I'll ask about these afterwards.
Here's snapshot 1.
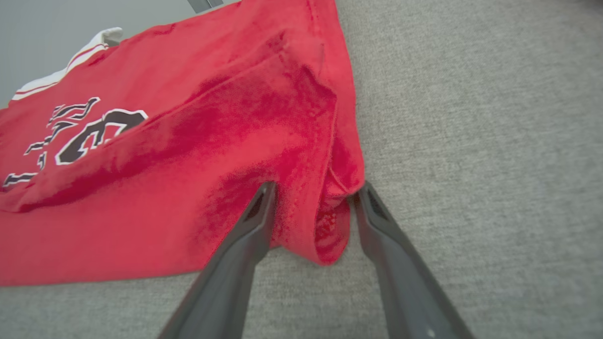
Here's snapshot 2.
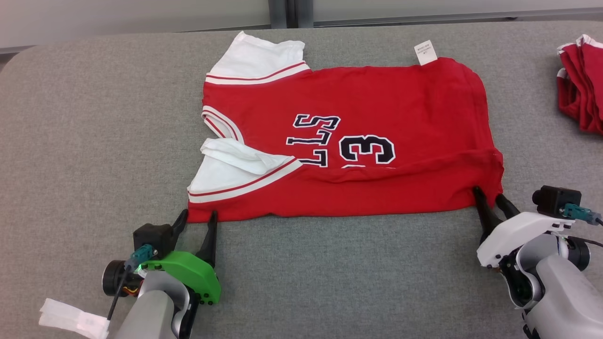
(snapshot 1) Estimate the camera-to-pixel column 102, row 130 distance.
18.2 centimeters.
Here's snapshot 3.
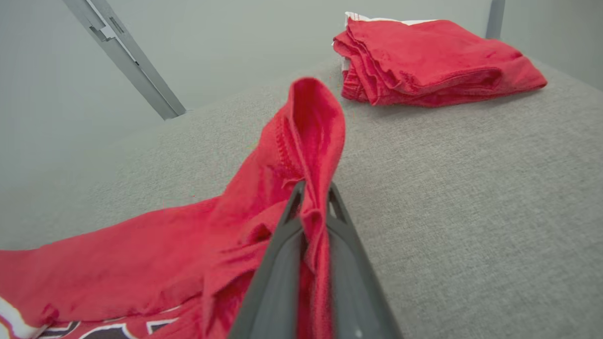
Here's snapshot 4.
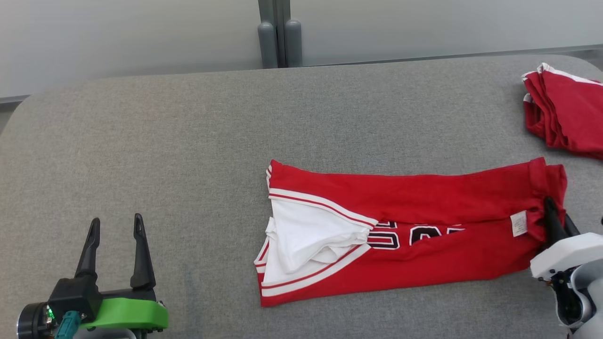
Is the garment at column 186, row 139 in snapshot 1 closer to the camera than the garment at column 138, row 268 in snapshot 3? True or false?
True.
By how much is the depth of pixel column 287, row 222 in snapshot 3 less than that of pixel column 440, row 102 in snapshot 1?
3.3 centimeters.
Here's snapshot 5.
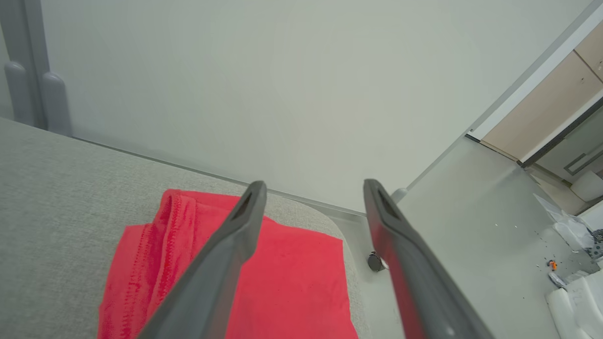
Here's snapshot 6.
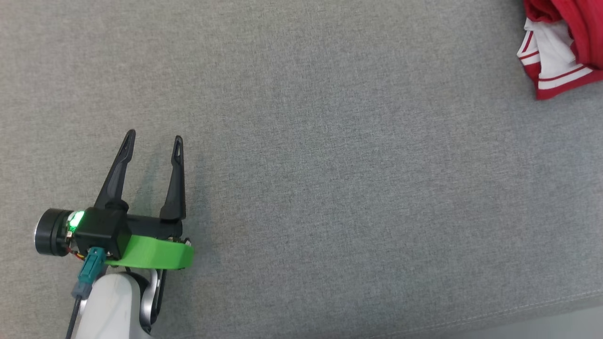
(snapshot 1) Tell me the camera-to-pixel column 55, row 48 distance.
62.7 centimeters.
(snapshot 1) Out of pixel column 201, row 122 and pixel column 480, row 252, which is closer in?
Pixel column 480, row 252.
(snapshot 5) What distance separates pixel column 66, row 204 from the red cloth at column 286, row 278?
21.7 centimeters.
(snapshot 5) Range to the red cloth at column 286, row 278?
23.8 centimeters.
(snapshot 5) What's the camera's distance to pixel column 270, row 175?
71.5 centimeters.
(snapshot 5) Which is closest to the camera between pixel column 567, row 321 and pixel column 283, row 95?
Pixel column 283, row 95.
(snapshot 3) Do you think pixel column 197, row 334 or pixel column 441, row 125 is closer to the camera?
Pixel column 197, row 334.
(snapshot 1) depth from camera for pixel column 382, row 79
13.0 centimeters.
